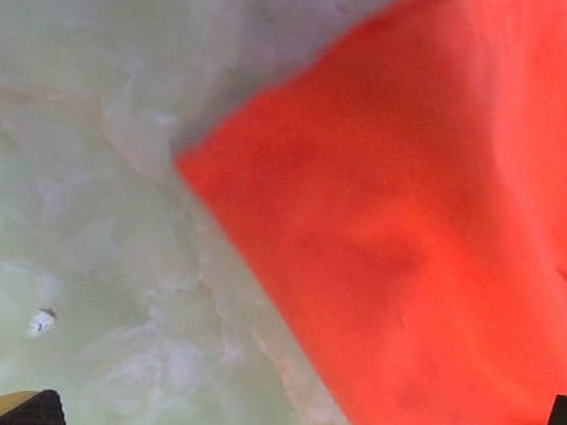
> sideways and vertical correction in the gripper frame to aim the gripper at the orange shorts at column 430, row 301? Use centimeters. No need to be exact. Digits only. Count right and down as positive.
(+5, +5)
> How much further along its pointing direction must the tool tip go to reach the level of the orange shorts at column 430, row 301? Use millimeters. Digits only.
94
